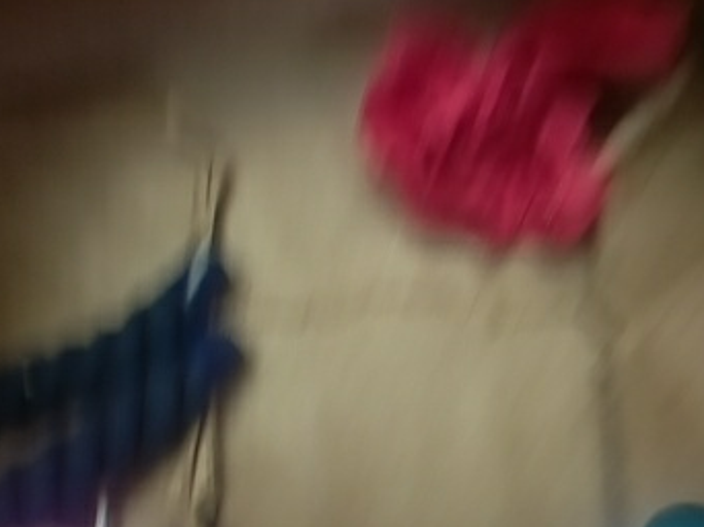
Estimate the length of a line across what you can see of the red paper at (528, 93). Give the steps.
Physical size: about 6.0 cm
Opposite edges: (398, 27), (605, 133)
Size in the image = sqrt((605 - 398)^2 + (133 - 27)^2) = 233 px
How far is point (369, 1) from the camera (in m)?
0.176
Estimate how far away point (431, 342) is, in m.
0.179
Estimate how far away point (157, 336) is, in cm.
16.2
